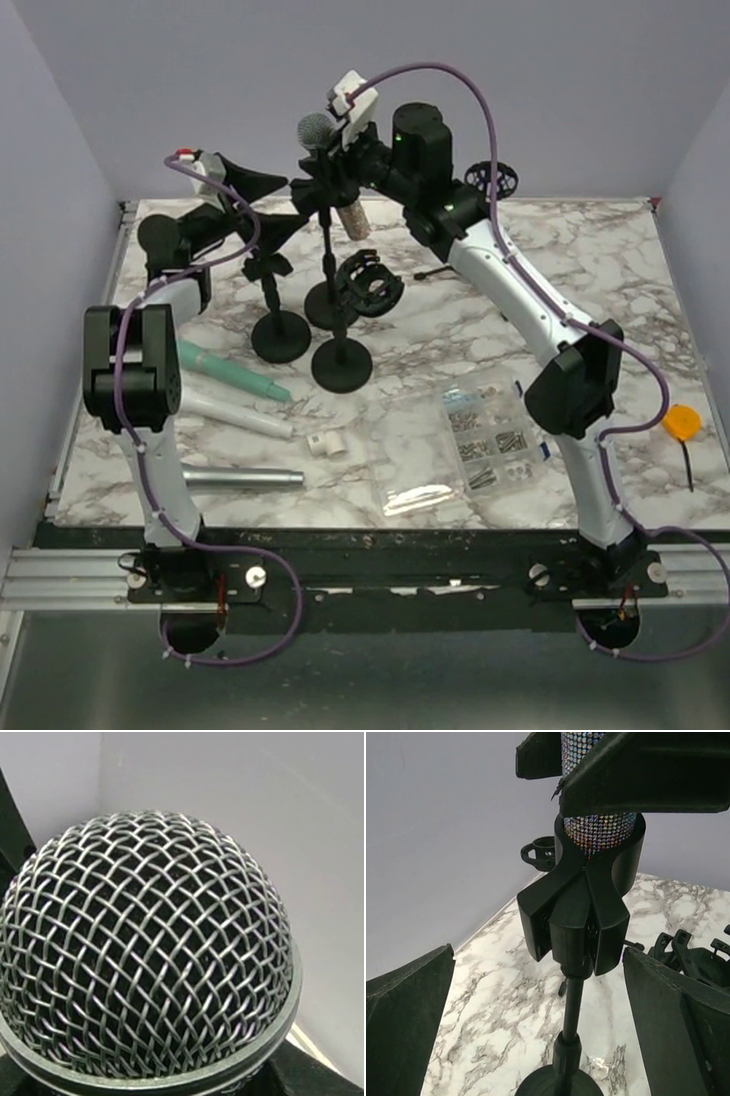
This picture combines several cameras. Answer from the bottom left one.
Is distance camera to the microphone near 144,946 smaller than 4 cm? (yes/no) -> no
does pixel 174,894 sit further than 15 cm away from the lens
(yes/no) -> no
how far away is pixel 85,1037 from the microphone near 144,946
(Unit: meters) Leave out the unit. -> 0.016
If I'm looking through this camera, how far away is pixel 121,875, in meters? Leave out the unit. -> 0.079
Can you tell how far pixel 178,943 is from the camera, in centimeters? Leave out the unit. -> 7.5
